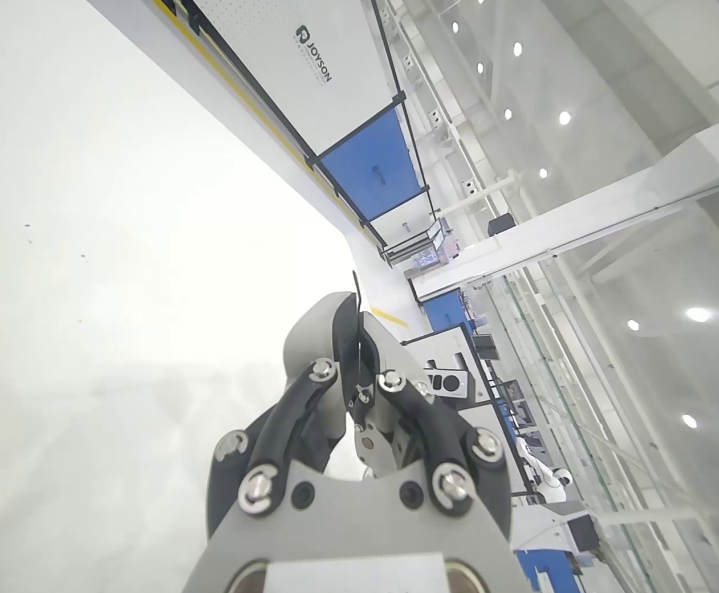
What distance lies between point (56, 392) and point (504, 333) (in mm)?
4867

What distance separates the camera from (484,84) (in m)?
4.074

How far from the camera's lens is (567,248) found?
2818 millimetres

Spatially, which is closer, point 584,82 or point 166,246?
point 166,246

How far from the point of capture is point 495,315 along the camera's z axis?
13.884ft

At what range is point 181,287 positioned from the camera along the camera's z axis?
0.235 meters

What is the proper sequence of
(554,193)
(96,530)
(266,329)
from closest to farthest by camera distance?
(96,530)
(266,329)
(554,193)

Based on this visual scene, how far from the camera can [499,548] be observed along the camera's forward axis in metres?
0.052

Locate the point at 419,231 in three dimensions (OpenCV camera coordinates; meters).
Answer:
(0.827, -0.891, 3.503)

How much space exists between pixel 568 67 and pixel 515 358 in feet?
12.536

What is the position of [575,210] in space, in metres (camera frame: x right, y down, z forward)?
(2.247, -0.898, 2.712)

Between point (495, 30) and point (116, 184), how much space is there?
5.341 meters

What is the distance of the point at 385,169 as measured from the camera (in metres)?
2.406

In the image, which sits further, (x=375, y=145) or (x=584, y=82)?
(x=584, y=82)

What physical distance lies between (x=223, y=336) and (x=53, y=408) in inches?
4.98

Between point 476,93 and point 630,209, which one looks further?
point 476,93

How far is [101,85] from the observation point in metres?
0.232

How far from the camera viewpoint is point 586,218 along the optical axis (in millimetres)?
2647

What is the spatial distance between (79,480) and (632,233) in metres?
4.456

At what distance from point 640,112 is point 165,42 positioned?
3.927m

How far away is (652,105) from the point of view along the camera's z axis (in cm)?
246.0

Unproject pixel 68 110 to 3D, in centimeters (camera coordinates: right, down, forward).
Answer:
(-23.0, -14.6, 19.9)

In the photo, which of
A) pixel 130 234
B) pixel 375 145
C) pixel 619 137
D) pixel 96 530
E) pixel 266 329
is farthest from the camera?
pixel 619 137
